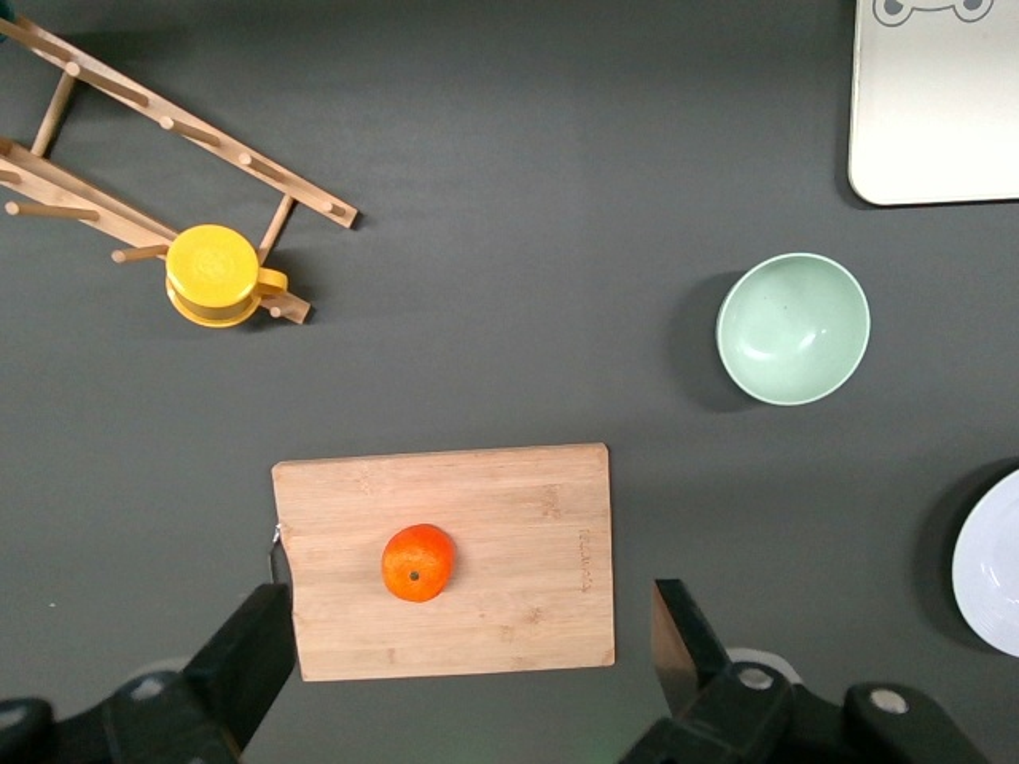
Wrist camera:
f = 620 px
What's the minimum gripper opening that fits around the pale green bowl?
Approximately 13cm.
distance from camera to the yellow mug?
The depth is 48cm.
How broad is the cutting board at column 526, row 604?
About 32cm across.
11cm: is the orange wider than that?
No
